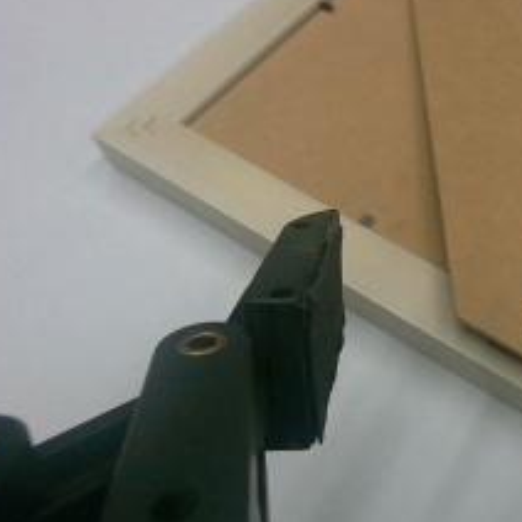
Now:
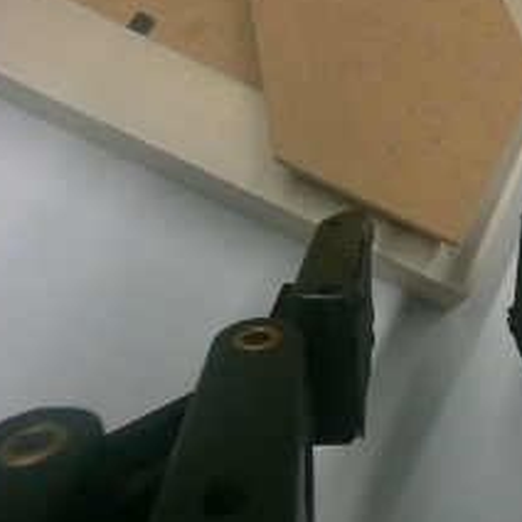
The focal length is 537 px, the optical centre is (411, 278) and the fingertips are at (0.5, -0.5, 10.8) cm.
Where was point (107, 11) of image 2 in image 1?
[346, 212]
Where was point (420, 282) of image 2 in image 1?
out of view
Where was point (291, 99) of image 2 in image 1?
[467, 279]
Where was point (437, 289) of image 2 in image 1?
out of view
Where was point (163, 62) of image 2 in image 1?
[377, 247]
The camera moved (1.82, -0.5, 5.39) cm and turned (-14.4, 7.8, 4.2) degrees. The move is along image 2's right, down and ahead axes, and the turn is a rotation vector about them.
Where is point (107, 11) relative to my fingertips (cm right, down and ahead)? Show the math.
Match in image 1: (346, 212)
Lens distortion: small
Without the rotation = (346, 212) rotated by (14.4, -7.8, -4.2) degrees = (252, 72)
Shift in x = 252 − 107 = 145 px
Pixels from centre = 252 − 411 = -159 px
Depth = (focal length × move right − pixels from centre × move ahead) / shift = (537 × 1.82 − (-159) × 5.39) / 145 = (977.34 − (-857.01)) / 145 = 1834.35 / 145 = 12.7 cm
Right of the camera ≈ -7.3 cm
Down from the camera ≈ -6.5 cm
Offset = (right, down, depth) − fingertips = (-7.3, -6.5, 12.7) − (0.5, -0.5, 10.8) = (-7.8, -6.0, 1.9) cm
Is that point where the fingertips would close? no
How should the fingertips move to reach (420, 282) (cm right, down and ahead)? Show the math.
Match in image 1: out of view, so can't triangulate
Depth by eye ≈ 12.7 cm
Right of the camera = (x − centre x) × depth / focal length = (420 − 411) × 12.7 / 537 = 0.2 cm
Down from the camera = (y − centre y) × depth / focal length = (282 − 278) × 12.7 / 537 = 0.1 cm
Offset = (right, down, depth) − fingertips = (0.2, 0.1, 12.7) − (0.5, -0.5, 10.8) = (-0.3, 0.6, 1.9) cm
Is that point where the fingertips would close? no
